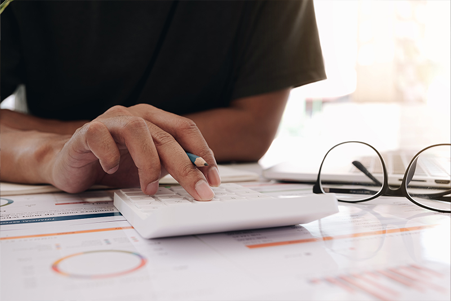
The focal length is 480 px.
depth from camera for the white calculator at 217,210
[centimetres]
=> 36.6 cm
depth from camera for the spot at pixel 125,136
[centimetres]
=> 46.5 cm
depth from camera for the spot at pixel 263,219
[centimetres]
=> 37.6 cm
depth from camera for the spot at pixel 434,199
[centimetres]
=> 50.2 cm
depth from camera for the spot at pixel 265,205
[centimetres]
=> 37.5 cm
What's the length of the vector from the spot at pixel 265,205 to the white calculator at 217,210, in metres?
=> 0.038 m
